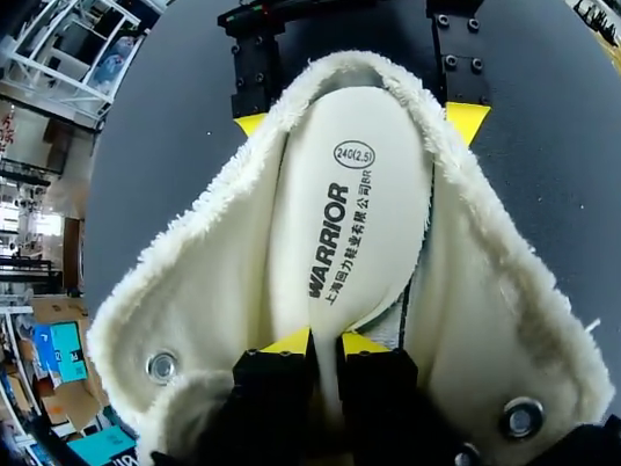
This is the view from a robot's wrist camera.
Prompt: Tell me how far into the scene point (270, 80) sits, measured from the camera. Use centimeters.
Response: 10.0cm

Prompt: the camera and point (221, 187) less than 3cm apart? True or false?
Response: false

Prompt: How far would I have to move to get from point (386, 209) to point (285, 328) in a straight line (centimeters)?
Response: 6.5cm

